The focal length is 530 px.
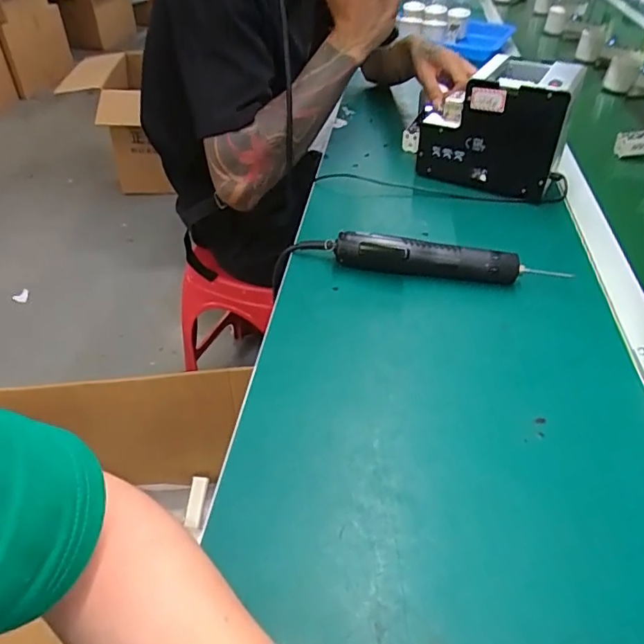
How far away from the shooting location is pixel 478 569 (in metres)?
0.35

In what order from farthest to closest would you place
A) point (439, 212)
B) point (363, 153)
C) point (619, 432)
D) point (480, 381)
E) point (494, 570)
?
1. point (363, 153)
2. point (439, 212)
3. point (480, 381)
4. point (619, 432)
5. point (494, 570)

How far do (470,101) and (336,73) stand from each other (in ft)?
0.59

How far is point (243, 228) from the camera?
3.191 feet

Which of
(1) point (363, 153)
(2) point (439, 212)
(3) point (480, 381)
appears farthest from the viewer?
(1) point (363, 153)

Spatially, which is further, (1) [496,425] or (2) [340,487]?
(1) [496,425]

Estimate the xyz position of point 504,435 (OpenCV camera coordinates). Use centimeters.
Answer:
(14.9, 9.2, 43.0)

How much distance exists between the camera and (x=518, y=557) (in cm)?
35.5

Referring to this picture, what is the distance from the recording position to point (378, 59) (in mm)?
1058

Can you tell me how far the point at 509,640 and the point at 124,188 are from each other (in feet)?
7.36

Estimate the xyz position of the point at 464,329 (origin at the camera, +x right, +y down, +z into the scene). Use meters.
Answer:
(0.143, 0.008, 0.529)

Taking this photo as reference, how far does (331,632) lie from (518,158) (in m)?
0.62

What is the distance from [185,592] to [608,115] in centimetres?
129.2

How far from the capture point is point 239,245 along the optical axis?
1.01 m

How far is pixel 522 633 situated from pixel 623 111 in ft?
3.96

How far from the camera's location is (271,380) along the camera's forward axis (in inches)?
17.59

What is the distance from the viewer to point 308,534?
36.4 centimetres

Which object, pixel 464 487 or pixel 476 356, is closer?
pixel 464 487

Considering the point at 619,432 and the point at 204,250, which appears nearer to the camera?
the point at 619,432

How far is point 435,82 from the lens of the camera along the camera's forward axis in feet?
2.72

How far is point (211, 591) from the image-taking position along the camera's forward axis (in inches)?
11.14

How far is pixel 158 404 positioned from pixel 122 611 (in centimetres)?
69.7

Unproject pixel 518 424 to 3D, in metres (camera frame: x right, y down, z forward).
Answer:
(0.163, 0.085, 0.438)
